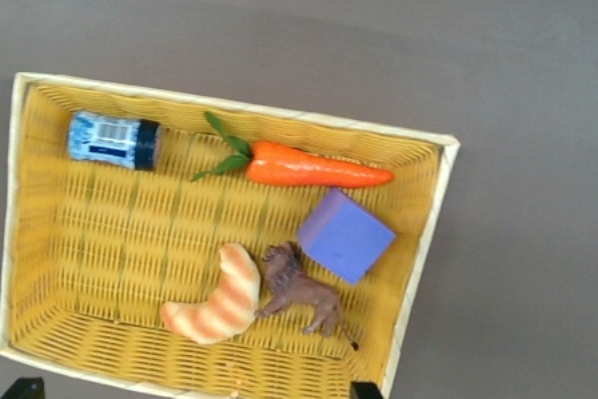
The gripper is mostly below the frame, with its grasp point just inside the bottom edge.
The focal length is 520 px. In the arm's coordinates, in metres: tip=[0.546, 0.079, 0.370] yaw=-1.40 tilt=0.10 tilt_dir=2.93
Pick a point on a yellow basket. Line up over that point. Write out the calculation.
Yellow basket: pixel (107, 242)
Going straight down, the gripper lands at: (236, 188)
Gap right in the picture ≈ -0.135 m
Gap up in the picture ≈ -0.056 m
Picture right, in the arm's axes = (cos(yaw), sin(yaw)) = (cos(-1.40), sin(-1.40)) = (0.170, -0.985)
Picture up, in the arm's axes = (-sin(yaw), cos(yaw)) = (0.985, 0.170)
Move = gap right · picture right + gap up · picture up = -0.135 · (0.170, -0.985) + (-0.056) · (0.985, 0.170) = (-0.078, 0.123) m
New position = tip + move = (0.546, 0.079) + (-0.078, 0.123) = (0.468, 0.202) m
Distance to move = √((-0.078)² + 0.123²) = 0.146 m
Lined up to begin with (within 0.02 m)? 0.146 ≥ 0.02, so no
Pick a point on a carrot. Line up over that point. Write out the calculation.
Carrot: pixel (274, 163)
Going straight down, the gripper lands at: (236, 188)
Gap right in the picture ≈ 0.038 m
Gap up in the picture ≈ 0.030 m
Picture right, in the arm's axes = (cos(yaw), sin(yaw)) = (cos(-1.40), sin(-1.40)) = (0.170, -0.985)
Picture up, in the arm's axes = (-sin(yaw), cos(yaw)) = (0.985, 0.170)
Move = gap right · picture right + gap up · picture up = 0.038 · (0.170, -0.985) + 0.030 · (0.985, 0.170) = (0.036, -0.032) m
New position = tip + move = (0.546, 0.079) + (0.036, -0.032) = (0.582, 0.047) m
Distance to move = √(0.036² + (-0.032)²) = 0.048 m
Lined up to begin with (within 0.02 m)? 0.048 ≥ 0.02, so no
